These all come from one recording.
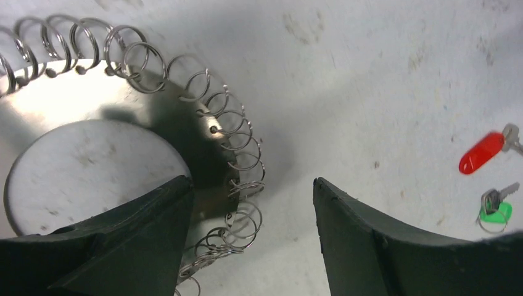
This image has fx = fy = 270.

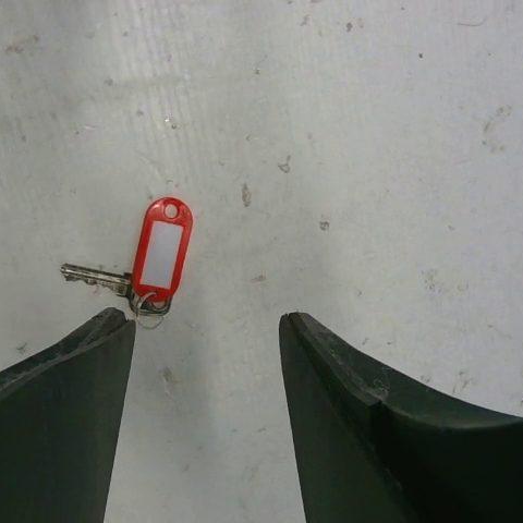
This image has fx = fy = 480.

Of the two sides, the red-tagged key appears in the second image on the left.
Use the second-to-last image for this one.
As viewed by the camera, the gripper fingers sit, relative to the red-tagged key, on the left.
